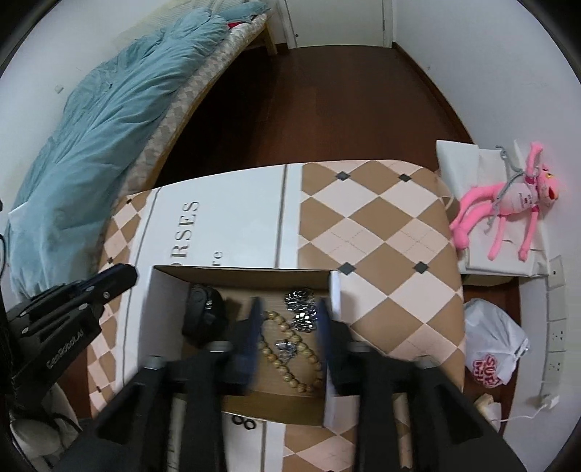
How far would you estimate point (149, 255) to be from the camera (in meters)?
0.288

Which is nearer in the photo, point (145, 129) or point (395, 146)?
point (145, 129)

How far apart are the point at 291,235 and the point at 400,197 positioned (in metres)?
0.141

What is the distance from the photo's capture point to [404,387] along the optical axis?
0.065 m

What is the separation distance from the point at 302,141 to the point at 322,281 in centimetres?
87.8

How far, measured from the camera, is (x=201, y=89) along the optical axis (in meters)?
0.571

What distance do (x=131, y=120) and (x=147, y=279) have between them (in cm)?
41.7

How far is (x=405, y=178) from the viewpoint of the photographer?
0.828 feet

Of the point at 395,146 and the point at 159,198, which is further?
the point at 395,146

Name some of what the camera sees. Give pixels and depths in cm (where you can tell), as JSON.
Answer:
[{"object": "black band", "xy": [203, 312]}, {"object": "pink plush toy", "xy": [508, 203]}, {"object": "checkered cloth", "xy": [381, 232], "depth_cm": 23.4}, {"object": "plastic bag", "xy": [494, 348]}, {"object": "open cardboard box", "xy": [170, 290], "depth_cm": 21.7}, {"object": "teal duvet", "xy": [101, 120]}]

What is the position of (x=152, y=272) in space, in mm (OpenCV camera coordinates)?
(-135, 25, 191)

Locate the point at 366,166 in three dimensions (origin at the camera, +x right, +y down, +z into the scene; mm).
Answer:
(102, -106, 269)

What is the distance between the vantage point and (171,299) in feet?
0.717

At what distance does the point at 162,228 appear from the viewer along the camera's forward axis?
0.984ft

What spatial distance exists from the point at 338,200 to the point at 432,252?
0.127 metres

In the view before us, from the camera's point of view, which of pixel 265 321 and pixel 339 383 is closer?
pixel 339 383

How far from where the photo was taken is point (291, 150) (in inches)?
35.64

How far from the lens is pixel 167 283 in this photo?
0.701 feet
